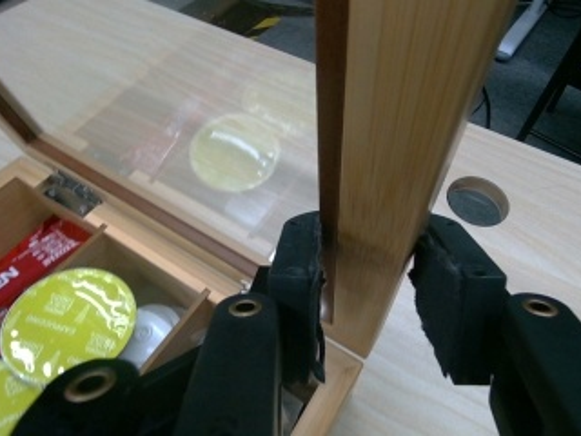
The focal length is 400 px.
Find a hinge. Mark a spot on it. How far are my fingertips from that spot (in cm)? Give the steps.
Where the fingertips would meet: pixel (364, 240), depth ~ 11.2 cm
Hinge: pixel (66, 189), depth ~ 21.9 cm
Ahead = object depth - fingertip depth = 21.9 - 11.2 = 10.7 cm
Right of the fingertips ~ -15.8 cm
Down from the fingertips ~ -2.2 cm
Total distance = sqrt(ahead**2 + right**2 + down**2) = sqrt(10.7**2 + (-15.8)**2 + (-2.2)**2) = 19.2 cm
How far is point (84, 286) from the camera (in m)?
0.187
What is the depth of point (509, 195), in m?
0.322
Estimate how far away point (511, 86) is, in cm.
139.6
